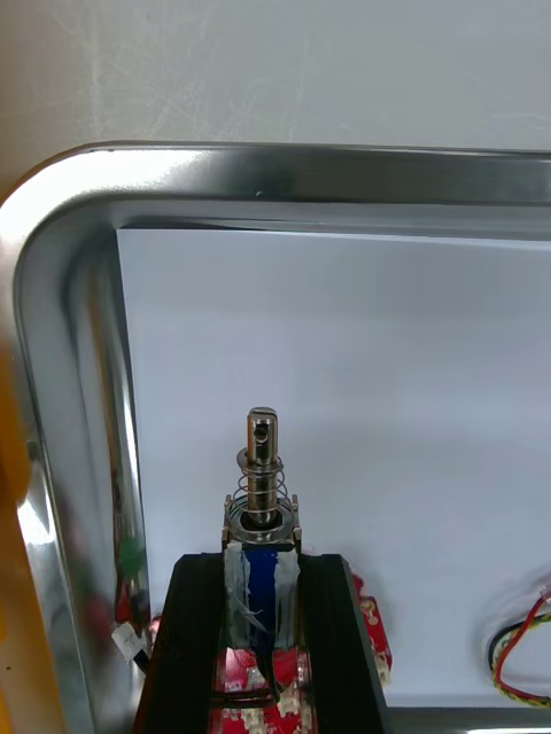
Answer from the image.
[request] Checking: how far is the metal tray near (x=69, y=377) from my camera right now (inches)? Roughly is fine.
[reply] I'd say 5 in.
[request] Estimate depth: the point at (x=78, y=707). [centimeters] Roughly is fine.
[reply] Approximately 15 cm.
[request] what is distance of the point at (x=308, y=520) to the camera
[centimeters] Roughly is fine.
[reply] Around 16 cm.
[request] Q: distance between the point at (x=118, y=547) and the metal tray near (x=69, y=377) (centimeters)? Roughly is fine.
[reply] Approximately 7 cm.
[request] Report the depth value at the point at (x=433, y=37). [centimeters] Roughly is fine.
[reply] I'd say 12 cm.
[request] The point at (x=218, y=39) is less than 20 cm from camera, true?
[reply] yes
